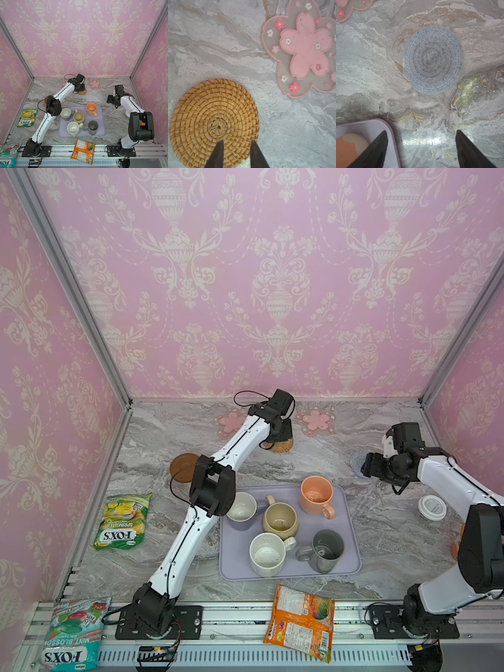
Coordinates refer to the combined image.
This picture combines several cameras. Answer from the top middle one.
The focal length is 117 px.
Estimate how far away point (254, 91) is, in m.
0.163
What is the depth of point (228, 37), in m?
0.156
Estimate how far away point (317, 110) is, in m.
0.188
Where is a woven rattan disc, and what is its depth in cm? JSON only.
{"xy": [214, 124], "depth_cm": 14.3}
